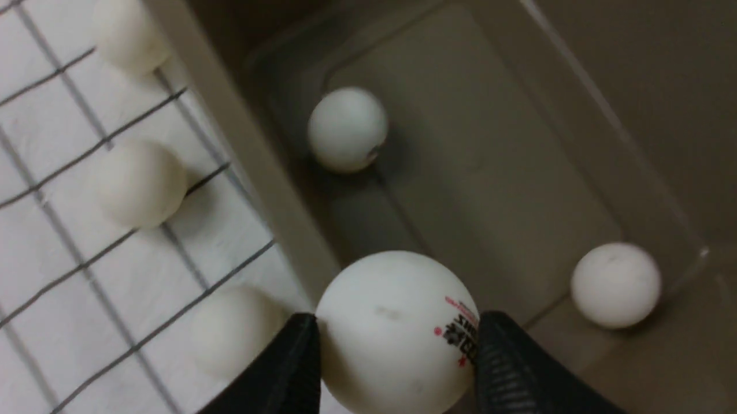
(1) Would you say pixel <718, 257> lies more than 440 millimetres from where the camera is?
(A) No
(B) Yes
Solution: A
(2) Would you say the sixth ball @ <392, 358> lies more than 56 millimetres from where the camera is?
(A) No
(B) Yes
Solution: B
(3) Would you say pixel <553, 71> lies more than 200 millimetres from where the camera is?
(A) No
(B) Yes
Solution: B
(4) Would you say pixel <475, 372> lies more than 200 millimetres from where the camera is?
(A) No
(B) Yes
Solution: A
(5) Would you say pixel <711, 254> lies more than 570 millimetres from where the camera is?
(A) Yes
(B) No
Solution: B
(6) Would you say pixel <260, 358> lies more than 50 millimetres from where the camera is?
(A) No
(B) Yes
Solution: B
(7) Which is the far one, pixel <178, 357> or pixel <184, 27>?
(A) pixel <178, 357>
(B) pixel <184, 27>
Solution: A
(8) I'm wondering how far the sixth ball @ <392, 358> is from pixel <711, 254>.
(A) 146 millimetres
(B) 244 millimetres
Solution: B
